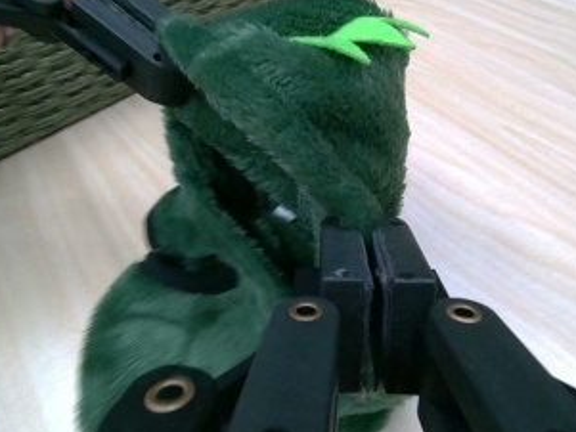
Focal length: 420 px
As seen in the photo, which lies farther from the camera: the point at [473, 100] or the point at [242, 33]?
the point at [473, 100]

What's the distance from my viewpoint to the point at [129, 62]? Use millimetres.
141mm

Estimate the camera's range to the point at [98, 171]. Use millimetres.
310mm

